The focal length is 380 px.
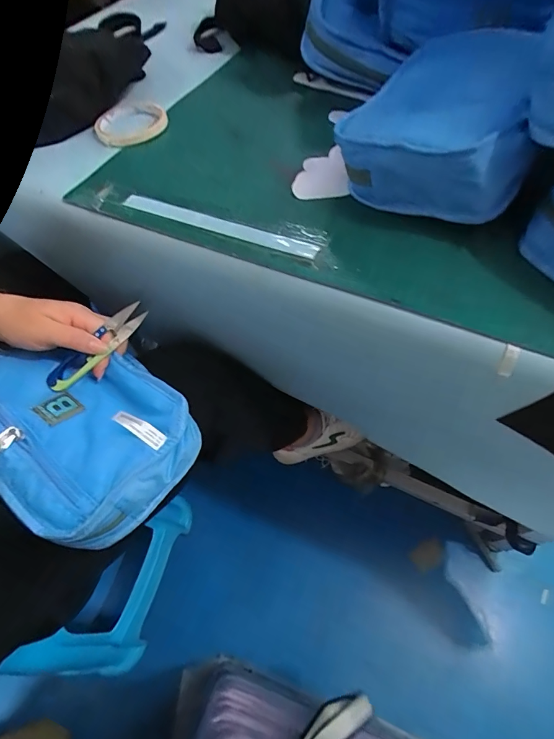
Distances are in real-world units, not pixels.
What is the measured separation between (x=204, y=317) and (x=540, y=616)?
962mm

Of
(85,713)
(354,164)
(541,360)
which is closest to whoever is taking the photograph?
(541,360)

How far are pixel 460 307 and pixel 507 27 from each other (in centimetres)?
29.7

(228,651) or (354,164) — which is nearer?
(354,164)

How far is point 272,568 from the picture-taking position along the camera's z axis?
34.18 inches

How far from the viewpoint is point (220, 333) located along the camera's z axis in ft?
1.693

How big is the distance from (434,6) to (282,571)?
0.950 metres

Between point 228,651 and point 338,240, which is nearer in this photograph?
point 338,240

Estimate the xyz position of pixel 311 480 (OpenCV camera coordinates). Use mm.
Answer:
(85, 274, 945)

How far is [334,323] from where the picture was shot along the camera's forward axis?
1.251 ft

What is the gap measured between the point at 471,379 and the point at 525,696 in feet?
2.734

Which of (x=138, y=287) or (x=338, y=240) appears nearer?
(x=338, y=240)

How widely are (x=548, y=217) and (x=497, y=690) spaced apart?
91.3 cm

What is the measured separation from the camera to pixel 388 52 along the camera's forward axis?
44.7 cm

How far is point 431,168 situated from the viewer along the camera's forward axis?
32.4 centimetres

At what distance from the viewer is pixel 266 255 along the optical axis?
1.200 ft

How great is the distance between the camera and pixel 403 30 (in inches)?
16.39

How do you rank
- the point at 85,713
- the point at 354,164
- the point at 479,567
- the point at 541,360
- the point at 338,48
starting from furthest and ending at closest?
the point at 479,567
the point at 85,713
the point at 338,48
the point at 354,164
the point at 541,360

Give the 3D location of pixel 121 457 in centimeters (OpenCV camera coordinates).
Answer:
(-13.7, 7.8, 34.0)

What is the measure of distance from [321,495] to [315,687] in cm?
36.5

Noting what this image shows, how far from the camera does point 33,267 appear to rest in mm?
725

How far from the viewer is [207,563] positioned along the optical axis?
880 millimetres

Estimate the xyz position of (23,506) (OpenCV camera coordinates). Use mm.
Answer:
(-212, 114, 321)
